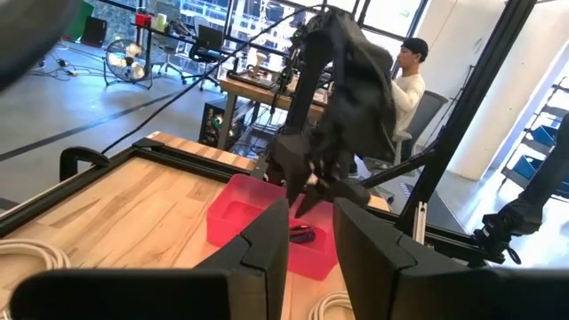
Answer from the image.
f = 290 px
- distance camera the table located at (236,87)
1. 6.4 feet
2. 9.8 feet
- 1. 6.4 feet
- what depth is the point at (149,188) at
1. 4.2 feet
2. 8.6 feet
3. 2.1 feet
4. 17.4 feet
- 3. 2.1 feet
- State how much farther from the camera the point at (211,123) is than the point at (202,194).
1. 3.3 feet
2. 6.6 feet
3. 1.6 feet
- 2. 6.6 feet
- Between the point at (388,215) and the point at (347,101), which is further from where the shot was taken?
1. the point at (347,101)
2. the point at (388,215)
- 2. the point at (388,215)
- I want to know how far the point at (125,130) is from the camera.
1. 9.3 feet
2. 19.2 feet
3. 39.8 feet
- 1. 9.3 feet
- how far away is the point at (258,112) from the camera in this shot
1. 18.0 feet
2. 10.5 feet
- 2. 10.5 feet
- Work out how far the point at (211,123) is from the table located at (236,87).
1. 6.5 feet
2. 1.7 feet
3. 4.2 feet
4. 2.7 feet
- 4. 2.7 feet
- what is distance between the point at (125,130) and the point at (347,101)
1. 28.7 feet
2. 5.7 feet
3. 16.8 feet
4. 9.8 feet
- 4. 9.8 feet
